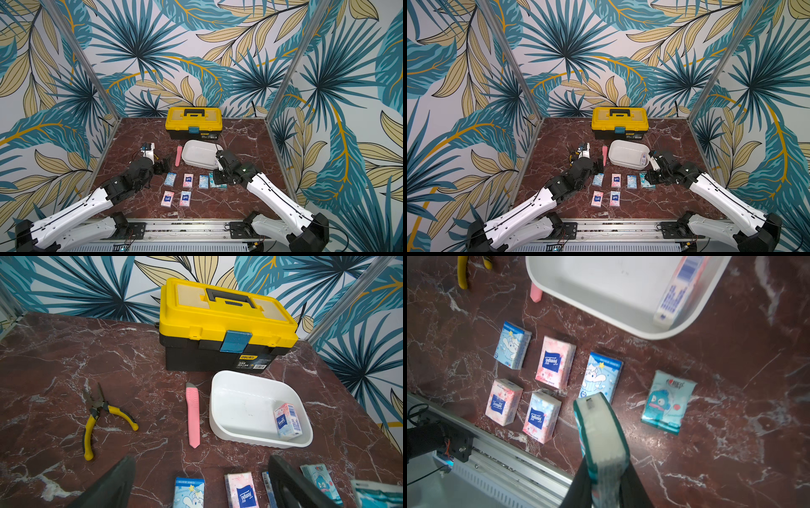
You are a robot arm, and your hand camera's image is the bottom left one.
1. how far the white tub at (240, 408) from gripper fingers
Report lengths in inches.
approx. 12 inches
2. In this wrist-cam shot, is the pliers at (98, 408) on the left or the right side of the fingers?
left
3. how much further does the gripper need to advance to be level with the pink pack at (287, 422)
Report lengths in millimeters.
approx. 207 millimeters
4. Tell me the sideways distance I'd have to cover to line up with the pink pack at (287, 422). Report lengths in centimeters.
right: 22 centimeters
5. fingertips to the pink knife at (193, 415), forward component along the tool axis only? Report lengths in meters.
approx. 0.21 meters
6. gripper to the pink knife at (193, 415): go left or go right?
left
